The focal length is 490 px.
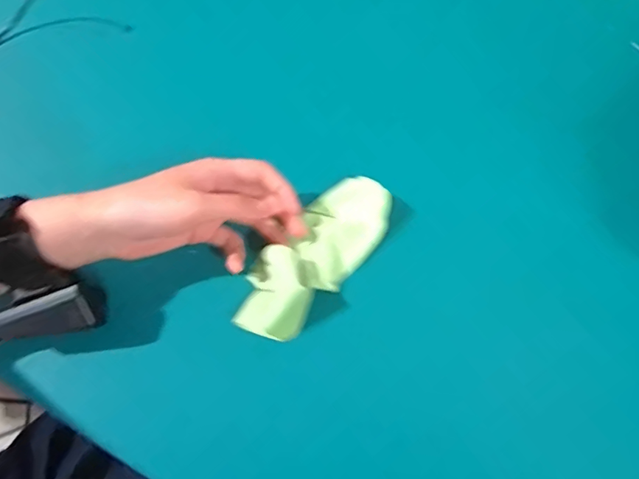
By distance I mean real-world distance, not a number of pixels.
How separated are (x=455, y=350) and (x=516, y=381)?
0.232 ft

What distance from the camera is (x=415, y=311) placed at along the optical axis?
1.814ft

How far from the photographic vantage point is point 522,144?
0.535m

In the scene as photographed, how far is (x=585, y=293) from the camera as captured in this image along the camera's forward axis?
1.577 ft

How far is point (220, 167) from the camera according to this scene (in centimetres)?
35.9

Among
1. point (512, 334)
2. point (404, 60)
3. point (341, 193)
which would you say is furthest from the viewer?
point (404, 60)

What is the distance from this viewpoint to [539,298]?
19.86 inches

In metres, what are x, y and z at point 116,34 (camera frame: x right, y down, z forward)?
(-0.224, -0.229, 0.569)

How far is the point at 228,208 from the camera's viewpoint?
0.346 metres

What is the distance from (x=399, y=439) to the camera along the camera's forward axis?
0.505 meters

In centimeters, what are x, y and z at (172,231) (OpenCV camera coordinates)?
(-10.1, -0.5, 34.8)

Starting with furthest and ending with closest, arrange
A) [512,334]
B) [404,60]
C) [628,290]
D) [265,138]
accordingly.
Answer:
[265,138], [404,60], [512,334], [628,290]

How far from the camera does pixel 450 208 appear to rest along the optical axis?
0.563 meters

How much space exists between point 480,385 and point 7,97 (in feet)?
1.937

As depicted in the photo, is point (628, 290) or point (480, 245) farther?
point (480, 245)

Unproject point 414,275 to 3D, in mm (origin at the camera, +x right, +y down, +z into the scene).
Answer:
(111, 42, 561)

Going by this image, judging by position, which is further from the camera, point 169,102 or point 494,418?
point 169,102

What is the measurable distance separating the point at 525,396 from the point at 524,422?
0.085 feet

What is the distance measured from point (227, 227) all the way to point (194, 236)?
26 mm

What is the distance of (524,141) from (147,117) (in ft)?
1.592

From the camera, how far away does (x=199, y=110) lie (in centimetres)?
70.1

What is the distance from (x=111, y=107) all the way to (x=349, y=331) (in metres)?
0.416
